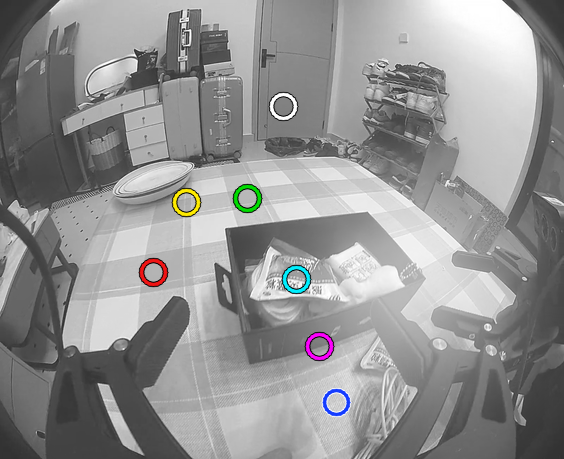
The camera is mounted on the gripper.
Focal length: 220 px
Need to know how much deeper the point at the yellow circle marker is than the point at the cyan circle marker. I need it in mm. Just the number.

202

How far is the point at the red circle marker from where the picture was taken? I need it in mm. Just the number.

255

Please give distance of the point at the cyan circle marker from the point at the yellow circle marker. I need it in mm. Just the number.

303

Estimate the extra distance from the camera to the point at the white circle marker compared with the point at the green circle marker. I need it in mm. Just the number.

1678

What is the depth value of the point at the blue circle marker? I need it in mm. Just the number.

150

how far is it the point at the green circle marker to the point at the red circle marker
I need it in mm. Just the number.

229

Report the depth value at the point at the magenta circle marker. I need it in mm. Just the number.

193

